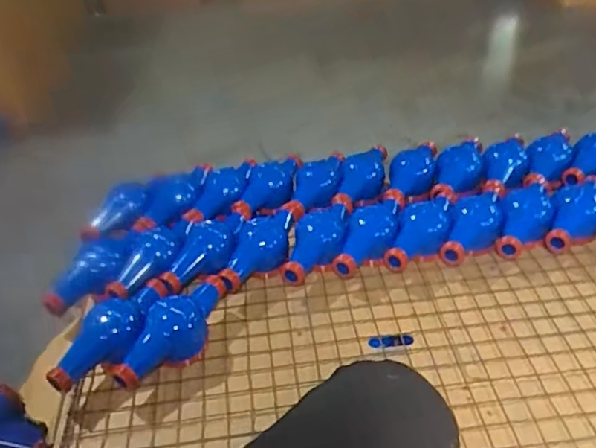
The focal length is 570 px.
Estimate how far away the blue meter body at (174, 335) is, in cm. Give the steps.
Edge pixels: (114, 379), (222, 283)
True span ≈ 23.1 cm
Span in the image = √((222 - 114)² + (379 - 283)²) = 144 px
Distance = focal length × true span / span in the image = 570 × 23.1 / 144 = 91.4 cm
